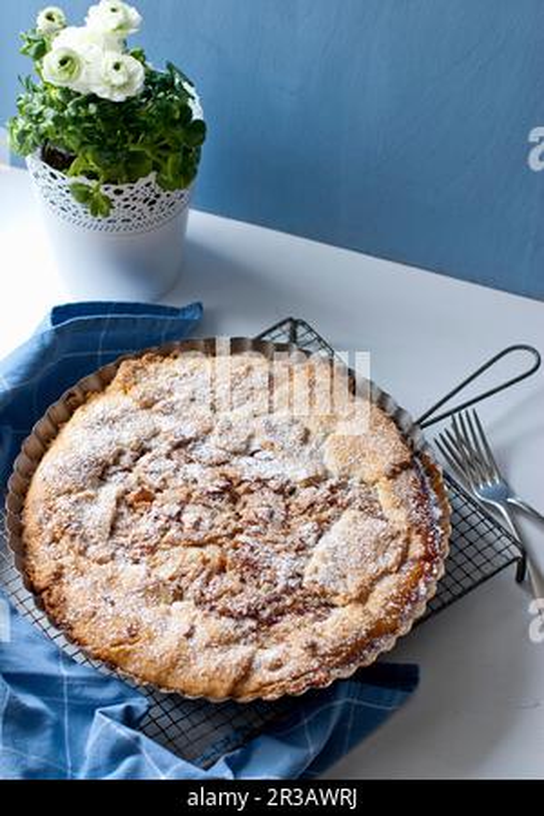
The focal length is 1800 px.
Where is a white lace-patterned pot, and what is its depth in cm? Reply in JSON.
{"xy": [115, 238], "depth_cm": 135.5}
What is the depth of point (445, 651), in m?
1.207
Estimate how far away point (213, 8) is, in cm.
137.6
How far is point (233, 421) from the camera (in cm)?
127.6
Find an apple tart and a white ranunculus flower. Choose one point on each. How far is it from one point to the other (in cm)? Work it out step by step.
Apple tart: pixel (233, 526), depth ≈ 121.1 cm
White ranunculus flower: pixel (87, 42), depth ≈ 127.9 cm
Difference in the image plane ≈ 35.5 cm
Depth difference = 127.9 - 121.1 = 6.8 cm
Total distance = sqrt(difference in the image plane^2 + depth difference^2) = sqrt(35.5^2 + 6.8^2) = 36.1 cm
